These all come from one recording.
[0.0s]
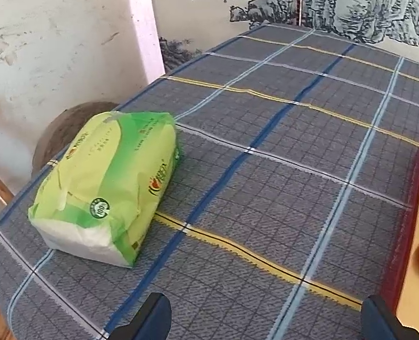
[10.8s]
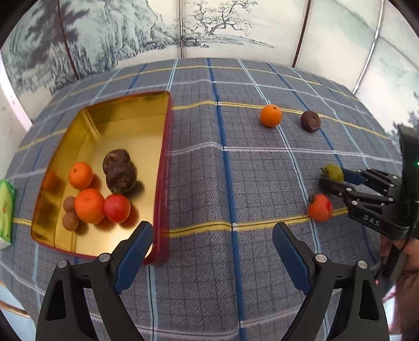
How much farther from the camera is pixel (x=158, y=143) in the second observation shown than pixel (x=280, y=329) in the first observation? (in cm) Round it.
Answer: 7cm
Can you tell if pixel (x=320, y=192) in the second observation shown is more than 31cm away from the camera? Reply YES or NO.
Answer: NO
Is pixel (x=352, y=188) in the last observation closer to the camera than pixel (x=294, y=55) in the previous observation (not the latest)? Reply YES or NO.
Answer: YES
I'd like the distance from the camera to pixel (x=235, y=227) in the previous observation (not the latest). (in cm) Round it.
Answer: 23cm
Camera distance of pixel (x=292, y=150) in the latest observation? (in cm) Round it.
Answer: 24cm
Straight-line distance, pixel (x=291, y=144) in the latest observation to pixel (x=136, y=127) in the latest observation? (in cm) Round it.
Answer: 26cm
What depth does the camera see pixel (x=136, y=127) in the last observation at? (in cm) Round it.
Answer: 25cm
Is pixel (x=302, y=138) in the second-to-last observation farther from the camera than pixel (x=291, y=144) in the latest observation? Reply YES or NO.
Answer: YES
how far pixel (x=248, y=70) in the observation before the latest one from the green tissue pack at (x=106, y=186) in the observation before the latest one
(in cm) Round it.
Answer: 31cm
